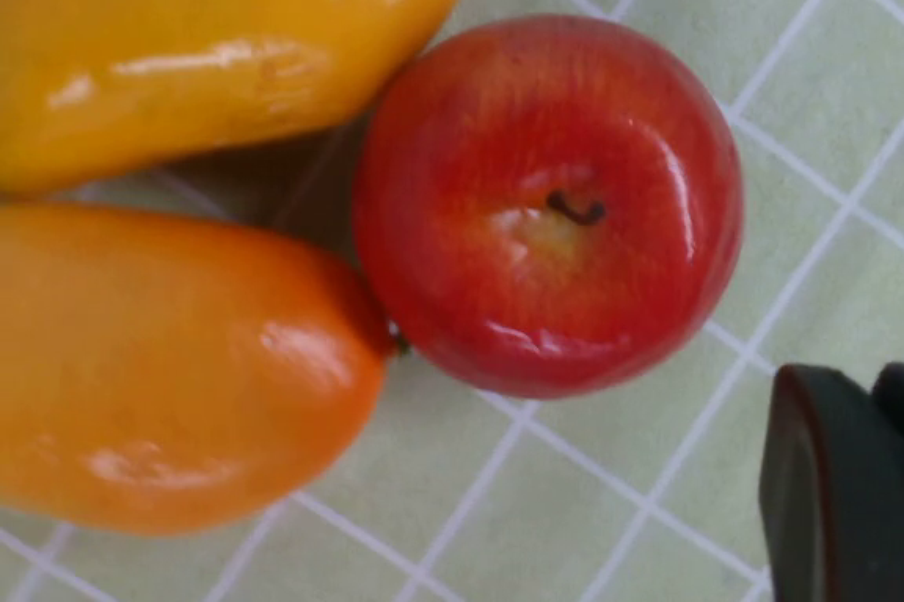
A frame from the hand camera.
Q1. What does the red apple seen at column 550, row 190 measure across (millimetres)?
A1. About 78 millimetres, judging by the image.

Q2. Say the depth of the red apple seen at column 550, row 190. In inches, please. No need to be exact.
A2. Somewhere near 7 inches.

